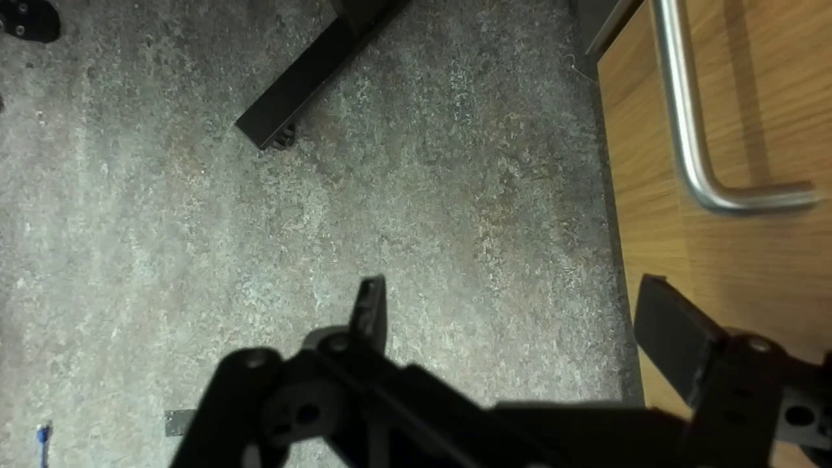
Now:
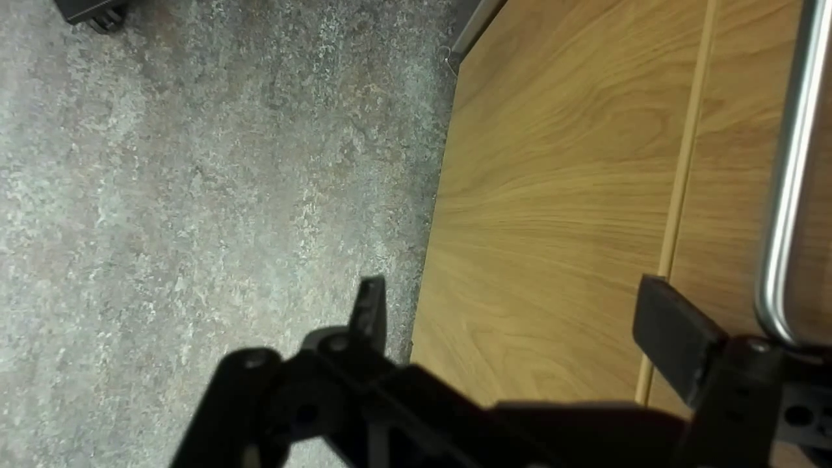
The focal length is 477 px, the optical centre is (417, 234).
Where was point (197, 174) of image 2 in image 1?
[384, 241]
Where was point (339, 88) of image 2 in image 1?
[482, 126]
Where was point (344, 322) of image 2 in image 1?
[553, 341]
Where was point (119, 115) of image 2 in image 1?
[310, 211]
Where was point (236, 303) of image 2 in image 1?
[448, 347]
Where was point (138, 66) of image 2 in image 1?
[314, 166]
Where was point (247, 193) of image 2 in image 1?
[430, 245]
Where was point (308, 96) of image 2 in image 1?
[457, 143]
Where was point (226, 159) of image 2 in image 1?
[404, 221]
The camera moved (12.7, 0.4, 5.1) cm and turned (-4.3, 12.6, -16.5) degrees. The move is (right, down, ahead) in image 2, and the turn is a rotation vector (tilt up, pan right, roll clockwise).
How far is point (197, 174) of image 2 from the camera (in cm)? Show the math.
Same point in image 1: (384, 241)
Lens distortion: small
Without the rotation = (384, 241) rotated by (4.3, -12.6, 16.5) degrees = (281, 179)
Disparity in x = 281 − 197 = 84 px
Pixels from centre = 281 − 417 = -136 px
Depth = (focal length × move right − pixels from centre × move ahead) / disparity = (477 × 12.7 − (-136) × 5.1) / 84 = (6057.9 − (-693.6)) / 84 = 6751.5 / 84 = 80.4 cm
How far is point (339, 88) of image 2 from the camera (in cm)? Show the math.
Same point in image 1: (482, 126)
Lens distortion: small
Without the rotation = (482, 126) rotated by (4.3, -12.6, 16.5) degrees = (412, 98)
Disparity in x = 412 − 339 = 73 px
Pixels from centre = 412 − 417 = -5 px
Depth = (focal length × move right − pixels from centre × move ahead) / disparity = (477 × 12.7 − (-5) × 5.1) / 73 = (6057.9 − (-25.5)) / 73 = 6083.4 / 73 = 83.3 cm
